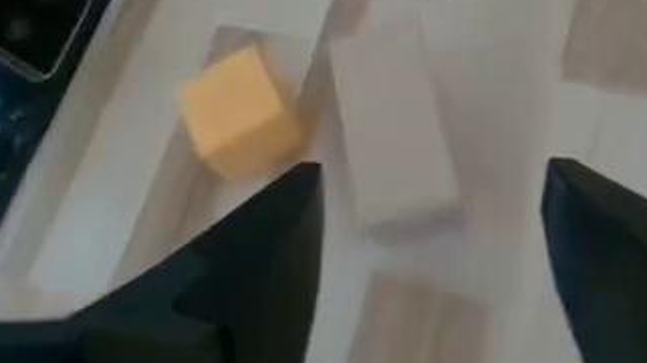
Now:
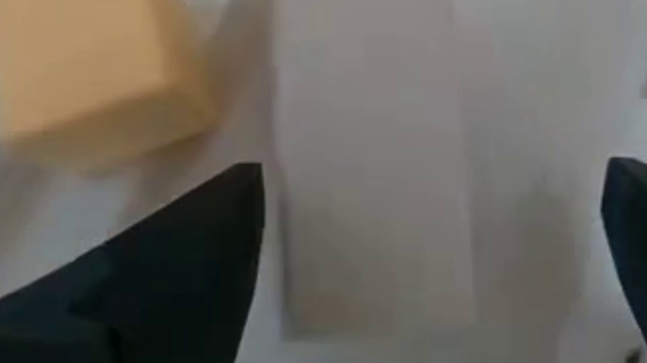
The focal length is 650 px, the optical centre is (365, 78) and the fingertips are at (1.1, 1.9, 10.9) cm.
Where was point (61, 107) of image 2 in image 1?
[228, 134]
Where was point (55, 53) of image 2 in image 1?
[221, 108]
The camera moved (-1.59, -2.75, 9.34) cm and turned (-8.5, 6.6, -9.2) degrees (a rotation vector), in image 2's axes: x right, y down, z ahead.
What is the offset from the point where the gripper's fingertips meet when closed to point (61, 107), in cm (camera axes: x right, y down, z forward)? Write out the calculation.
Match in image 1: (228, 134)
Lens distortion: small
Corrected for the turn = (228, 134) rotated by (8.5, -6.6, 9.2) degrees = (148, 8)
Parallax in y = 8 - 107 = -99 px
Pixels from centre = 8 - 78 = -70 px
Depth = (focal length * move down - pixels from centre * move ahead) / parallax = (650 * (-2.75) - (-70) * 9.34) / (-99) = (-1787.5 - (-653.8)) / (-99) = -1133.7 / (-99) = 11.5 cm
Right of the camera = (x - centre x) * depth / focal length = (61 - 365) * 11.5 / 650 = -5.4 cm
Down from the camera = (y - centre y) * depth / focal length = (107 - 78) * 11.5 / 650 = 0.5 cm
From the fingertips = (right, down, depth) - fingertips = (-5.4, 0.5, 11.5) - (1.1, 1.9, 10.9) = (-6.5, -1.4, 0.6) cm
If I closed now, would that point be between the fingertips? no
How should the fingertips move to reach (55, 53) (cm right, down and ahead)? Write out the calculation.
Match in image 1: (221, 108)
Lens distortion: small
Corrected for the turn = (221, 108) rotated by (8.5, -6.6, 9.2) degrees = (144, -20)
Parallax in x = 144 - 55 = 89 px
Pixels from centre = 144 - 365 = -221 px
Depth = (focal length * move right - pixels from centre * move ahead) / parallax = (650 * (-1.59) - (-221) * 9.34) / 89 = (-1033.5 - (-2064.14)) / 89 = 1030.64 / 89 = 11.6 cm
Right of the camera = (x - centre x) * depth / focal length = (55 - 365) * 11.6 / 650 = -5.5 cm
Down from the camera = (y - centre y) * depth / focal length = (53 - 78) * 11.6 / 650 = -0.4 cm
From the fingertips = (right, down, depth) - fingertips = (-5.5, -0.4, 11.6) - (1.1, 1.9, 10.9) = (-6.6, -2.3, 0.7) cm
If I closed now, would that point be between the fingertips? no
